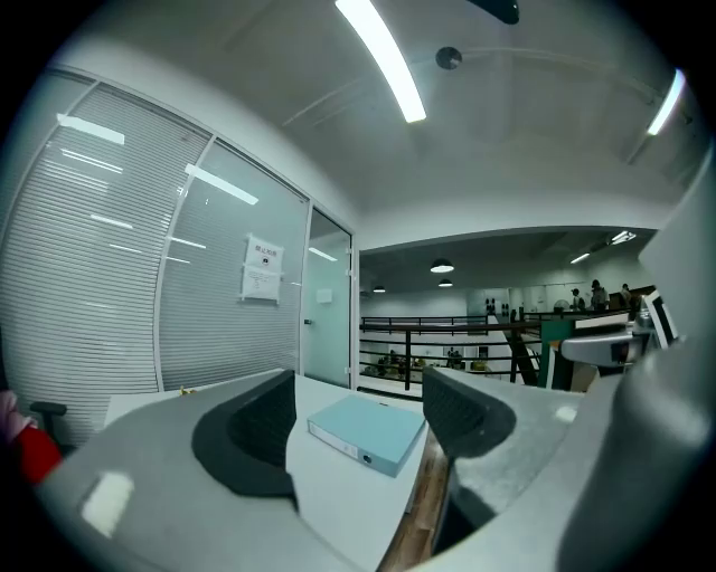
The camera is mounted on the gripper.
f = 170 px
ok so the surface at x=465, y=251 and the surface at x=350, y=153, which one is further away from the camera in this shot
1. the surface at x=465, y=251
2. the surface at x=350, y=153
=> 1
ok so the surface at x=234, y=341 and the surface at x=439, y=240, which one is further away from the camera in this shot
1. the surface at x=234, y=341
2. the surface at x=439, y=240
=> 2
ok so the surface at x=439, y=181 and the surface at x=493, y=269, which one is further away from the camera in this shot
1. the surface at x=493, y=269
2. the surface at x=439, y=181
=> 1
